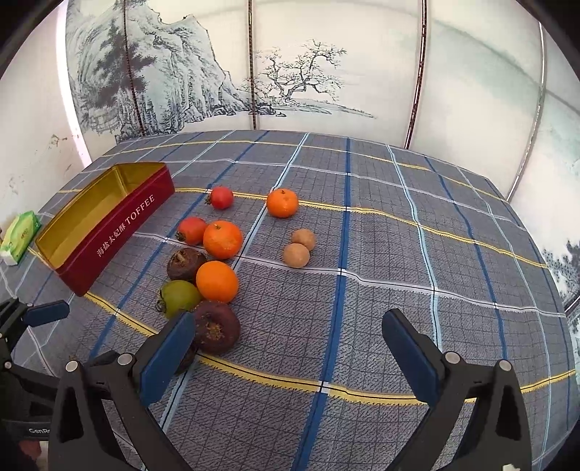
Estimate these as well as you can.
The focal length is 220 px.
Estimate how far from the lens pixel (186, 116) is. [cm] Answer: 64.4 centimeters from the camera.
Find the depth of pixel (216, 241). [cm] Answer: 20.8 centimeters or so.
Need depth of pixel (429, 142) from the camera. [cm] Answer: 52.6 centimeters, roughly.
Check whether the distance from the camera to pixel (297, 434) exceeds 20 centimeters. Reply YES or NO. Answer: NO
